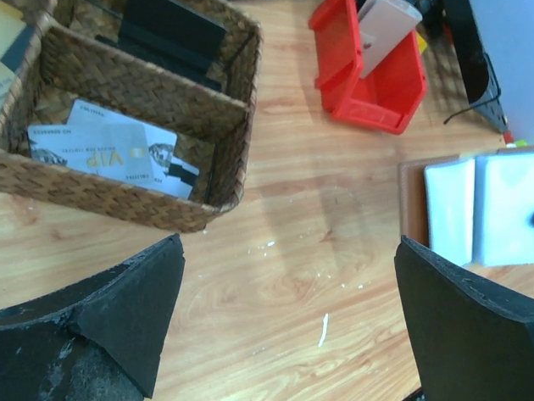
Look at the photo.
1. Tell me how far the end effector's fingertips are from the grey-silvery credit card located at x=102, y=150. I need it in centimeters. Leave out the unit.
23
